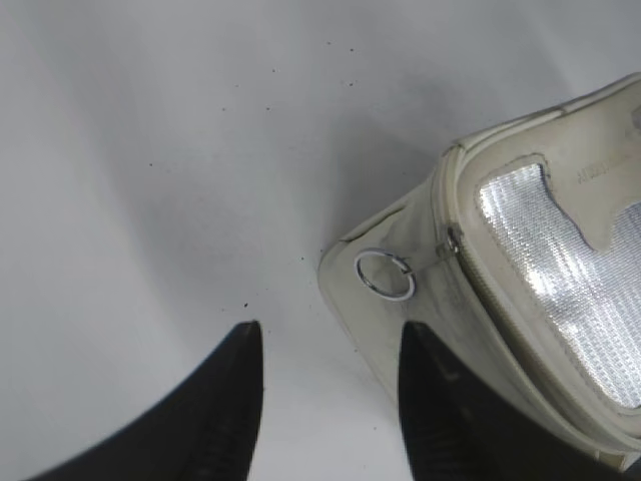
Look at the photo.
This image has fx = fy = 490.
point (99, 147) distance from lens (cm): 29.1
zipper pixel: (471, 285)
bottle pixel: not in frame
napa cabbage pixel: napa cabbage not visible
